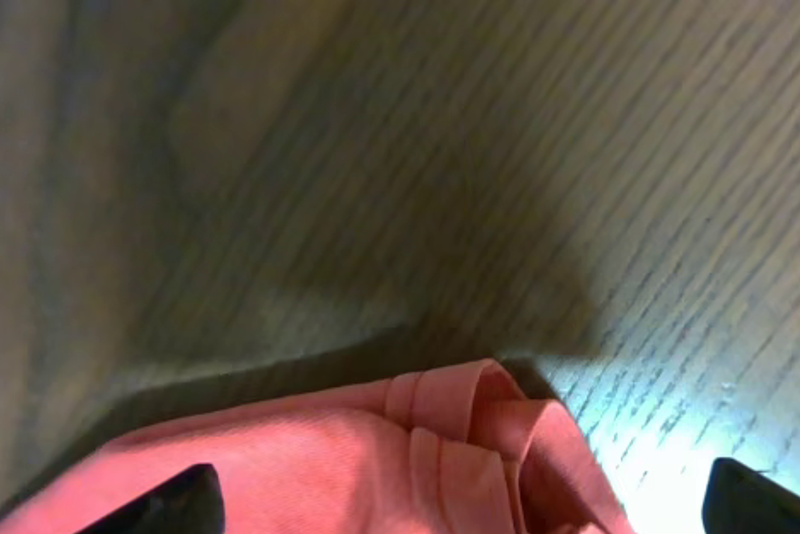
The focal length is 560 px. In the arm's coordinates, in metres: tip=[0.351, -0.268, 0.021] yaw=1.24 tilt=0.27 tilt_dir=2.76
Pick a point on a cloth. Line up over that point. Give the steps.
Cloth: pixel (417, 492)
Going straight down, the gripper lands at: (457, 493)
Offset right in the image ~ -0.008 m
Offset up in the image ~ -0.003 m
Image right, in the arm's axes = (cos(yaw), sin(yaw)) = (cos(1.24), sin(1.24)) = (0.325, 0.946)
Image up, in the arm's axes = (-sin(yaw), cos(yaw)) = (-0.946, 0.325)
Move = offset right * image right + offset up * image up = -0.008 * (0.325, 0.946) + (-0.003) * (-0.946, 0.325) = (0.000, -0.009) m
Target = tip + move = (0.351, -0.268) + (0.000, -0.009) = (0.351, -0.277) m
Length of the move = sqrt(0.000**2 + (-0.009)**2) = 0.009 m
Lined up before moving (within 0.02 m)? 0.009 < 0.02, so yes
